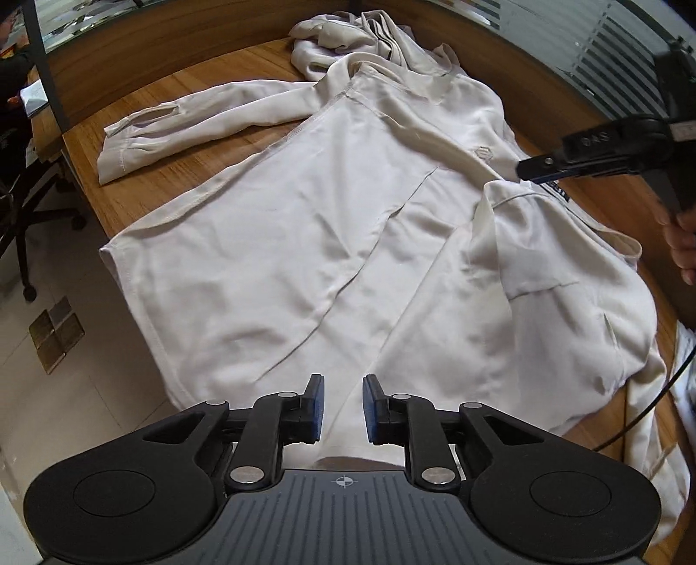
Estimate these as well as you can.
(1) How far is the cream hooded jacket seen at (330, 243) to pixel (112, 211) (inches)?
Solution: About 8.9 in, straight-line.
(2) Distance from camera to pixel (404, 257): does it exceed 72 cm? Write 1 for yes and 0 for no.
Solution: 0
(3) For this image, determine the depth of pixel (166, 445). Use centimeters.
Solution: Close to 6.5 cm.
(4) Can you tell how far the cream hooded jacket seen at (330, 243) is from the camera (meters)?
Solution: That's 0.281 m.
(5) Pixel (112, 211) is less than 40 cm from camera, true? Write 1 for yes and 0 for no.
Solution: 1
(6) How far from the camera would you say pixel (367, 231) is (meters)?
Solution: Roughly 0.293 m from the viewpoint.
